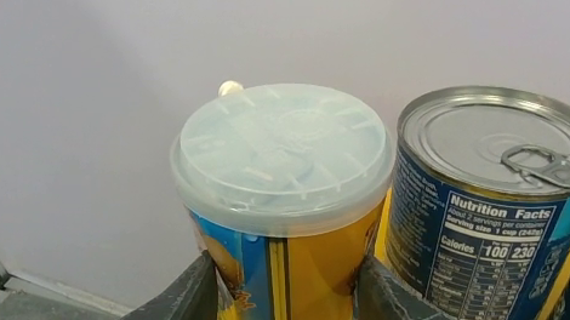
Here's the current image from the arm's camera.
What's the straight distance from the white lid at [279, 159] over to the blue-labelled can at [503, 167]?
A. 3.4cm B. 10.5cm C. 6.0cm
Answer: B
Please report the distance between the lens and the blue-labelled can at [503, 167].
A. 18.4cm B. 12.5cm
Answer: A
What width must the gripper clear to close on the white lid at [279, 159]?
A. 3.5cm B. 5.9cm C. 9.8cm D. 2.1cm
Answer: B
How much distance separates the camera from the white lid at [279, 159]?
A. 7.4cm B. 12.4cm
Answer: B
